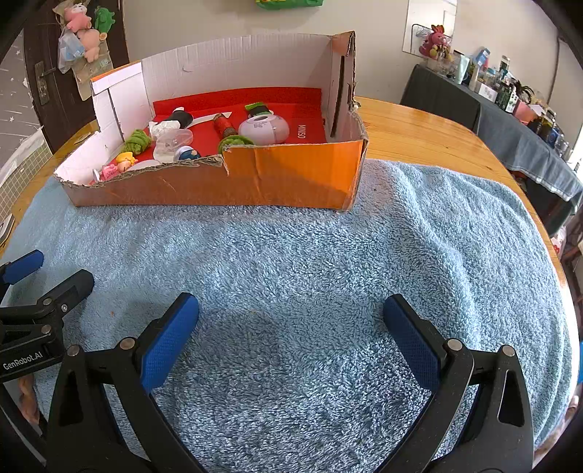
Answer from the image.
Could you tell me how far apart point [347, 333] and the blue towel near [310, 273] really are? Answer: They're about 3.8 cm apart.
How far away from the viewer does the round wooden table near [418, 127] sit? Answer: The camera is 27.1 cm from the round wooden table near [418, 127].
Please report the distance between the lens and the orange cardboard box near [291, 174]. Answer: Somewhere near 11.7 cm.
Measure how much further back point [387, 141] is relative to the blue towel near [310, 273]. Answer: I'd say 11.1 cm.
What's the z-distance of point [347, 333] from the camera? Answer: Its depth is about 9.8 cm.
